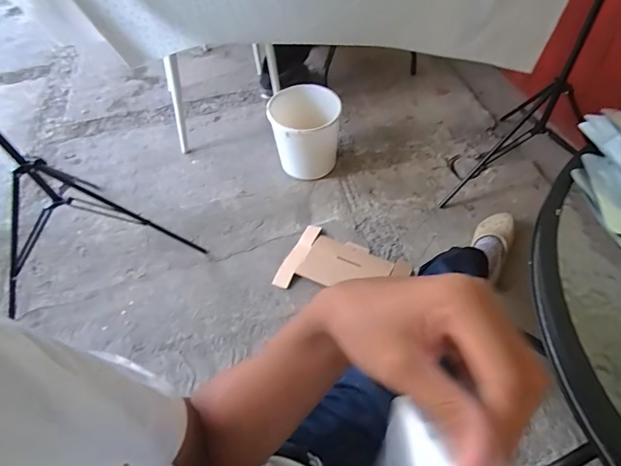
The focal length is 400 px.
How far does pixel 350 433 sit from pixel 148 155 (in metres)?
1.338

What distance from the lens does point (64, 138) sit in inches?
61.46

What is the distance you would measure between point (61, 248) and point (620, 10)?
6.105ft

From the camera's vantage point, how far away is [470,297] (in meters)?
0.205

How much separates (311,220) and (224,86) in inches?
31.00

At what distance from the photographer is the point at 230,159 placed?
1480mm

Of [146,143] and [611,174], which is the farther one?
[146,143]

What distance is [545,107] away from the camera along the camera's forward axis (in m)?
1.157

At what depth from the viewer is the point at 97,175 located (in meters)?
1.425

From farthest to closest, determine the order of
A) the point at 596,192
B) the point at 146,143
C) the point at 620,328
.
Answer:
the point at 146,143, the point at 596,192, the point at 620,328

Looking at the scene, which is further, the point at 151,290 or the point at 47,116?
the point at 47,116

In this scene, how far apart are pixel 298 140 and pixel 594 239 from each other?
3.101 ft

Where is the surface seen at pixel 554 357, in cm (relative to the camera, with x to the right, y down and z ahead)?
(23.6, 11.9, 37.6)

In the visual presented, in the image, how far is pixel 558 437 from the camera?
0.920 m

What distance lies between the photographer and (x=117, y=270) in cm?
124.2

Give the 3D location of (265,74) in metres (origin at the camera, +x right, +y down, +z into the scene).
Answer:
(-0.181, -0.655, 1.650)

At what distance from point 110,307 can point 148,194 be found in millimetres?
385

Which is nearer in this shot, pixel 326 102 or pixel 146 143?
pixel 326 102

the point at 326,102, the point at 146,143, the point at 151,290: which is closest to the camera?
the point at 151,290

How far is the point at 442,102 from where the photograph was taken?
163.2 centimetres

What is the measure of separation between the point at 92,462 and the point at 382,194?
121.4cm

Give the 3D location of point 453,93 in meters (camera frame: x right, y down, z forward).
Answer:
(0.620, -0.606, 1.665)

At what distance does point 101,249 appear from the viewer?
4.203ft
